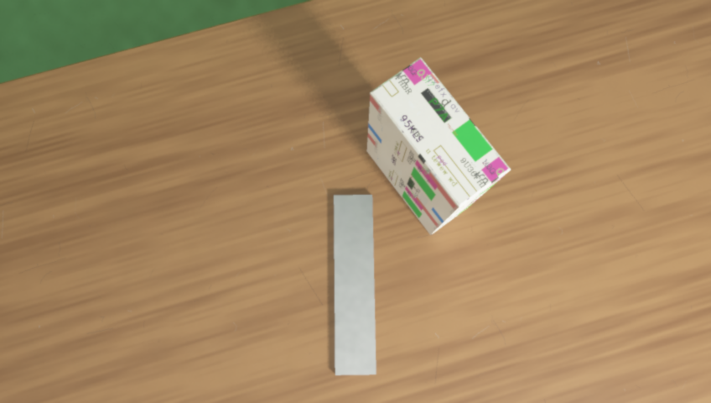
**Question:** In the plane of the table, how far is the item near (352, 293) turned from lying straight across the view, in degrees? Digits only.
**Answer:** 89

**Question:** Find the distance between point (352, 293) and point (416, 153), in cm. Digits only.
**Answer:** 12

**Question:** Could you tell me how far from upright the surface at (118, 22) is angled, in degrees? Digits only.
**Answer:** 0

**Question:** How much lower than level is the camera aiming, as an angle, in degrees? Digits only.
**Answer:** 79

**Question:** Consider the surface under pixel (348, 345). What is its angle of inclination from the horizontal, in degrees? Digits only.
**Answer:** 0

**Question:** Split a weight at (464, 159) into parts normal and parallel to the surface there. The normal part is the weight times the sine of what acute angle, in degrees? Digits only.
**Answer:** 90

